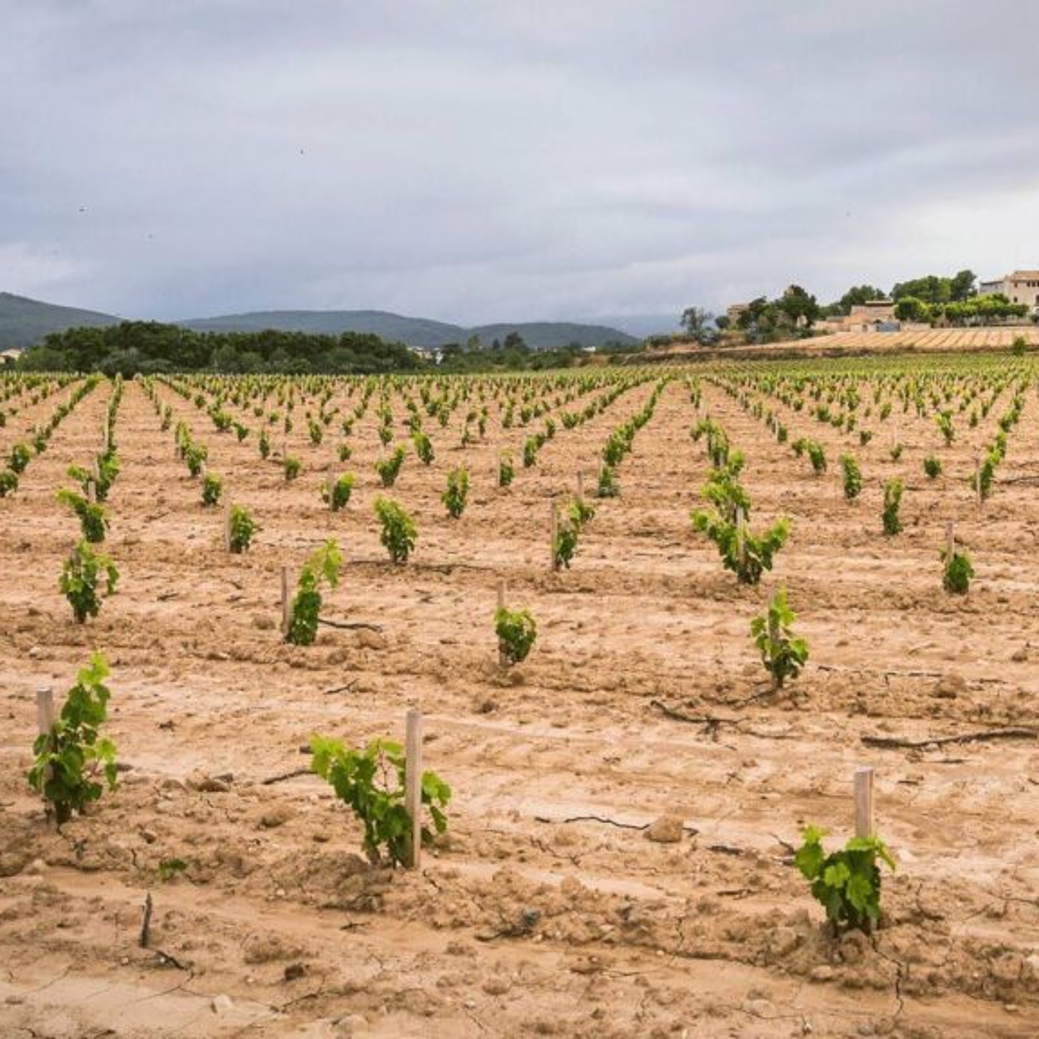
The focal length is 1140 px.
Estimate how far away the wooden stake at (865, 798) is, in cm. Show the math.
Edges: (863, 766), (863, 838)
Actual span ≈ 33.8 cm
Span in pixels = 838 - 766 = 72 px
Distance = focal length × actual span / span in pixels = 1140 × 33.8 / 72 = 535.2 cm
